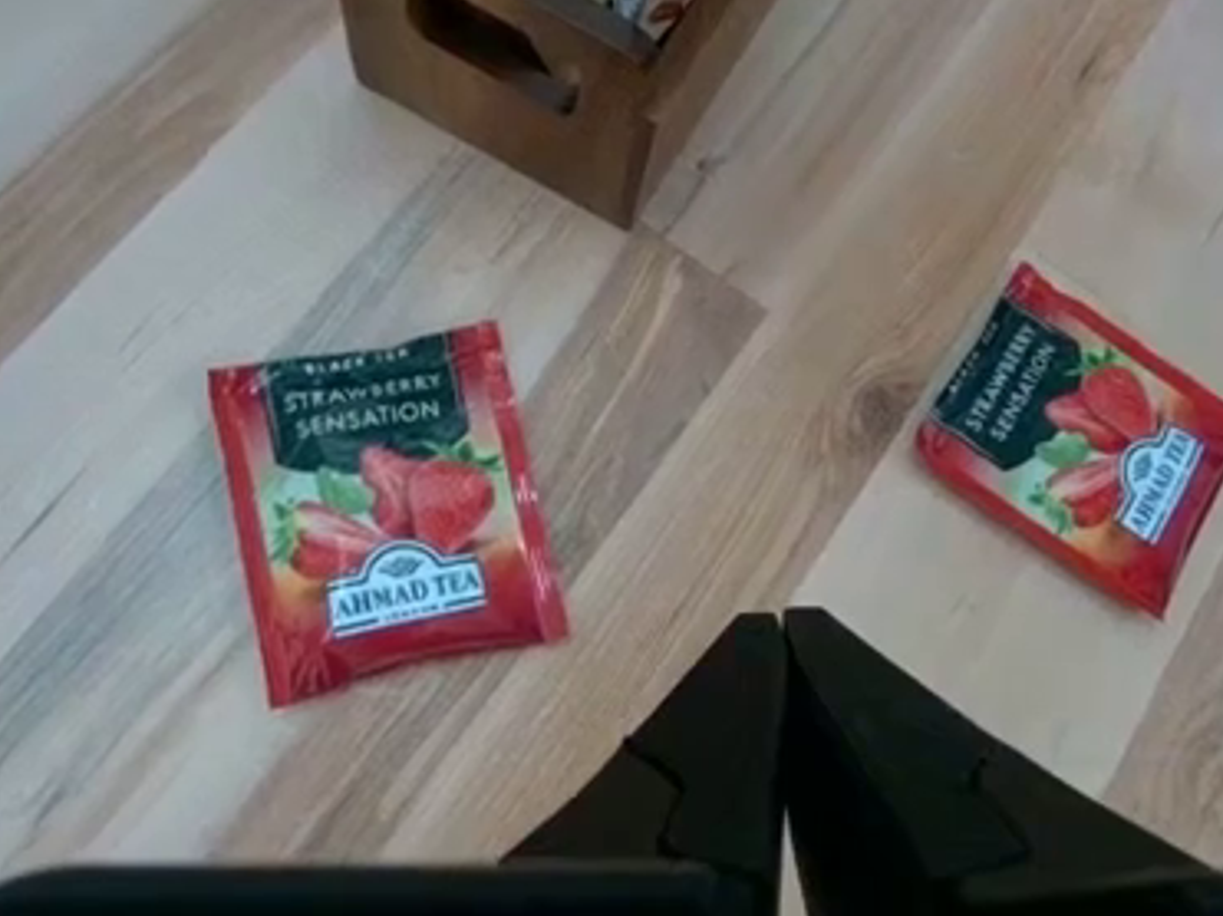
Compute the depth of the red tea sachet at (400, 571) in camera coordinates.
Roughly 231 mm from the viewpoint.
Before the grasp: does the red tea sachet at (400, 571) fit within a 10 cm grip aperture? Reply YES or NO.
YES
